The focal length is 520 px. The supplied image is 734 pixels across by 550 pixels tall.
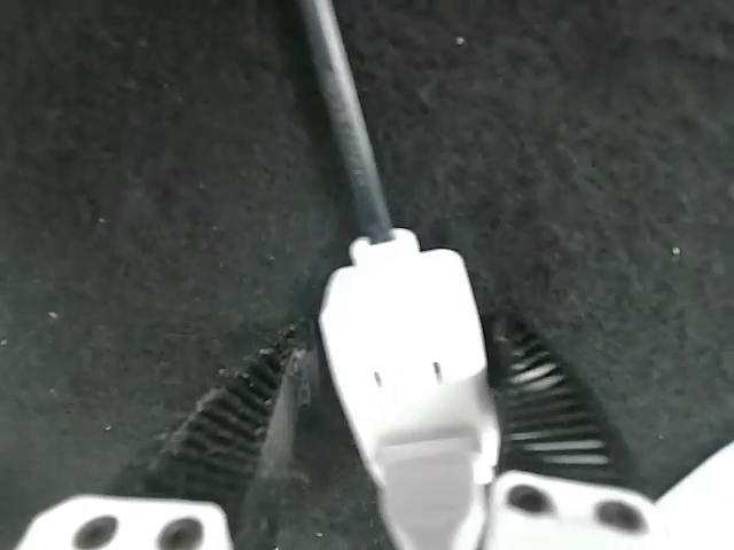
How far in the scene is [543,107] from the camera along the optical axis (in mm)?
96

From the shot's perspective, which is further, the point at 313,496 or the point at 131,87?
the point at 313,496

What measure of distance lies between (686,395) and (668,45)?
0.272 ft

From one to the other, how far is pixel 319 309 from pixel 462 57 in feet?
0.197

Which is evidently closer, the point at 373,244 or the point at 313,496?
the point at 373,244

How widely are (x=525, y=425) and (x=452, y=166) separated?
0.050 m

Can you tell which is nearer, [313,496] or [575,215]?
[575,215]

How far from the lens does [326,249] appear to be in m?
0.111

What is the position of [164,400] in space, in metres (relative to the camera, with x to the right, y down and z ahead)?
(-0.050, 0.034, 0.133)

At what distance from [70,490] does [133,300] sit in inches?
2.83

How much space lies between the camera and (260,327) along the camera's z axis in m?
0.121

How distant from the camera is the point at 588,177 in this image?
0.102 m

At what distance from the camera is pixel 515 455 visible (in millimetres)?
85

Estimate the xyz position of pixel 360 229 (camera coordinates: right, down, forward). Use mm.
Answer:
(0, -8, 108)

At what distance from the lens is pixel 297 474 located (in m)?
0.144

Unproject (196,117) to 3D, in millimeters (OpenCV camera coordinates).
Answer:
(-31, -29, 99)

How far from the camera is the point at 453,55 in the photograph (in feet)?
0.303

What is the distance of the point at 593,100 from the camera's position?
0.311 feet

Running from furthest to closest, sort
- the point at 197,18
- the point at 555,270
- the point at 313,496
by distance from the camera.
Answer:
the point at 313,496 > the point at 555,270 > the point at 197,18

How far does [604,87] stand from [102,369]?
12.7 cm

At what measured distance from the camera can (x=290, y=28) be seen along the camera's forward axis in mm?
91

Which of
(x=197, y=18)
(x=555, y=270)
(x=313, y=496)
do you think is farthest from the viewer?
(x=313, y=496)

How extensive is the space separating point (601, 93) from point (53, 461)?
0.162 meters
